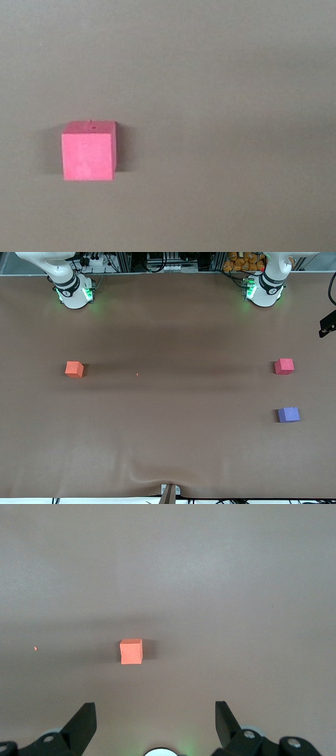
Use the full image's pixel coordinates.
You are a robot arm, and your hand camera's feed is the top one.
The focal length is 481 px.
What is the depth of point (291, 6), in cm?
59.7
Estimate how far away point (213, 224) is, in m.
0.654
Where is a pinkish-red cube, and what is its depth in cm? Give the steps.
Location: (88, 151)
Edge pixels: (62, 150), (116, 150)
Size in pixels = 116 − 62 = 54 px
Real size ≈ 6.5 cm
Depth = focal length × real size ÷ size in pixels = 481 × 6.5 ÷ 54 = 57.9 cm
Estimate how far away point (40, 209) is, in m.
0.653
